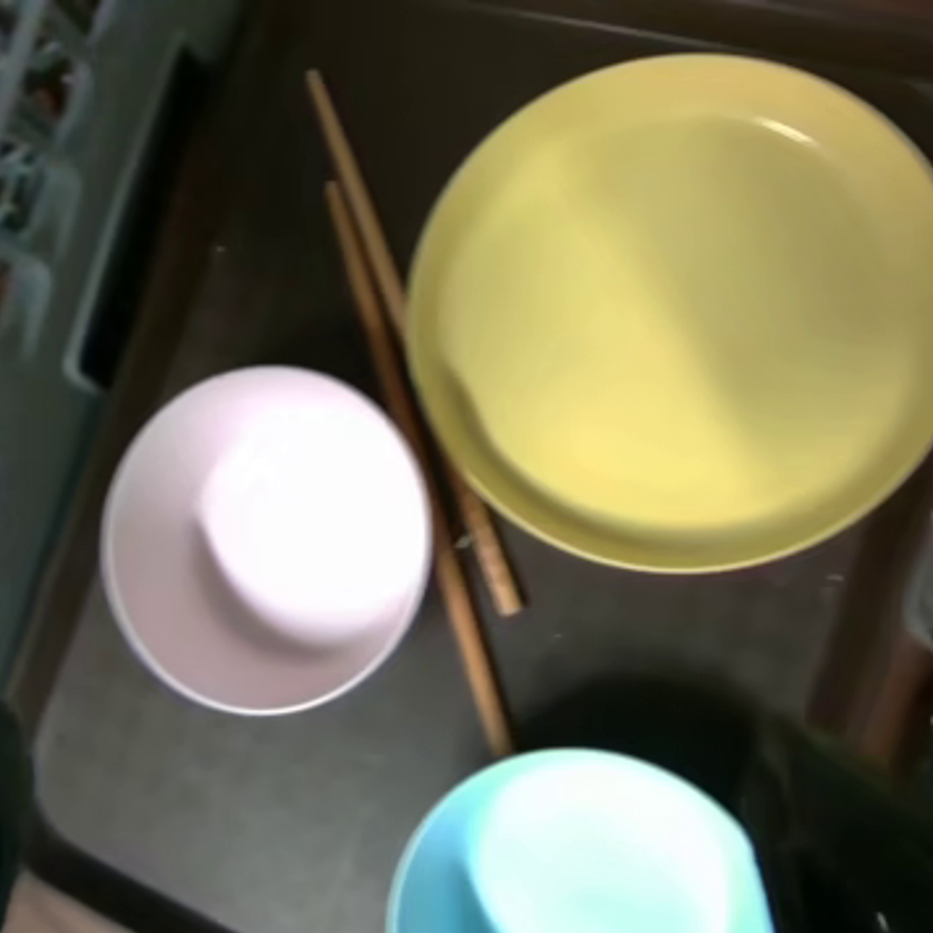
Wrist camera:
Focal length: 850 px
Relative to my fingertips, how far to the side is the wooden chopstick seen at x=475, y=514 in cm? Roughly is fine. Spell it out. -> Right by four centimetres.
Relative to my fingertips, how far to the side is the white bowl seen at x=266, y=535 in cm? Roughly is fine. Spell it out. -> Left by five centimetres.
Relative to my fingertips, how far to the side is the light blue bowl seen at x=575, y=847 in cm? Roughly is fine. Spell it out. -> Right by seven centimetres.
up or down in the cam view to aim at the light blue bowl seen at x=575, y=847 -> Down.
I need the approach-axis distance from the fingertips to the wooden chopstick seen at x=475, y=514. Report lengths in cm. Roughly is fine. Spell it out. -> Twenty-one centimetres.
